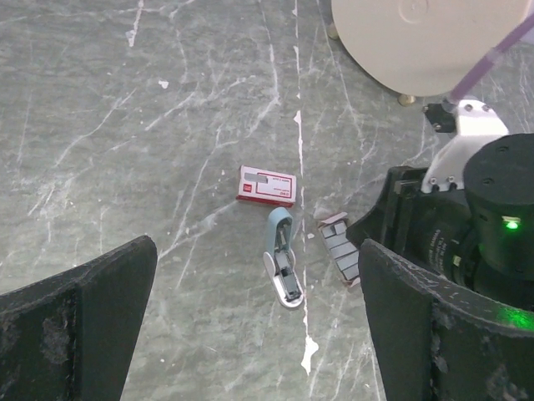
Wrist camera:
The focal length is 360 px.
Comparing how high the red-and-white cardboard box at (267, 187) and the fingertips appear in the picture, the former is higher.
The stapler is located 25 cm from the end effector's fingertips.
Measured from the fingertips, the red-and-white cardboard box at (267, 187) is 27 cm away.
